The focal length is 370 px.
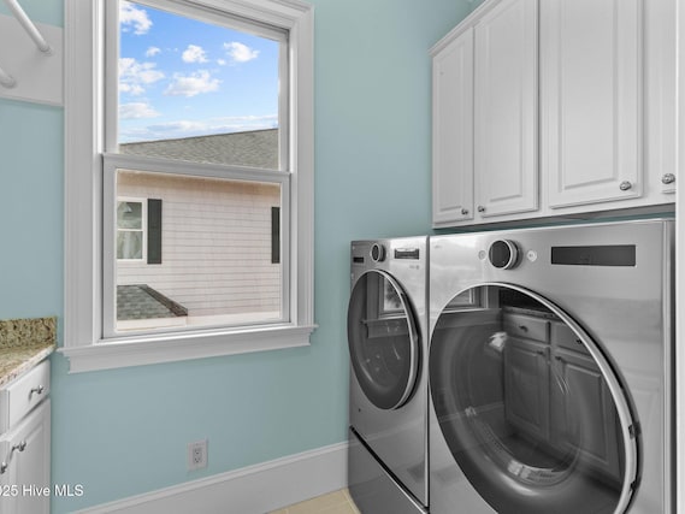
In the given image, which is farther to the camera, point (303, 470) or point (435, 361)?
point (303, 470)

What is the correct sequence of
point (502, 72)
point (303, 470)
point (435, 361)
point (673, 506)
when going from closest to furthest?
point (673, 506) → point (435, 361) → point (502, 72) → point (303, 470)

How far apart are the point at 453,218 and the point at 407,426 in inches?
42.0

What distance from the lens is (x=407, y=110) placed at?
2.09m

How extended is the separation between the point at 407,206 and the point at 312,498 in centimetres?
161

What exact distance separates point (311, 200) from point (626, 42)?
4.42ft

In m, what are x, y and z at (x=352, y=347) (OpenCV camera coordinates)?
(0.05, 0.45, 1.86)

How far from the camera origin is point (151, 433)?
162 centimetres

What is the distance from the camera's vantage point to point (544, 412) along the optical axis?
34.6 inches

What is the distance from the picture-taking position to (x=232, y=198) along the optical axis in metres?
1.83

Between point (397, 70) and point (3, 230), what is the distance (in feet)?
6.36

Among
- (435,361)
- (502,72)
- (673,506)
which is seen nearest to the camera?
(673,506)

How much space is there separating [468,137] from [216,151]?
1237mm

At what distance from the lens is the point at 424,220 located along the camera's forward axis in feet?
7.01

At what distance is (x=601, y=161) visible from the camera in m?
1.20

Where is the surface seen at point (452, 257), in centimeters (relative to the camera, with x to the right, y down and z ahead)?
(34, 0, 114)

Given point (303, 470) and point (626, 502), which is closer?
point (626, 502)

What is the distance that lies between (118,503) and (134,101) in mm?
1713

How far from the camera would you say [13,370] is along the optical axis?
3.71 feet

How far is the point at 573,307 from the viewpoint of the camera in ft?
2.59

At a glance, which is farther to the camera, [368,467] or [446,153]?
[446,153]

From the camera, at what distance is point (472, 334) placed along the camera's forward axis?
3.55ft

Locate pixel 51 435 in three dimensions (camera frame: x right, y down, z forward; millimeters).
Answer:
(-1114, 683, 1471)
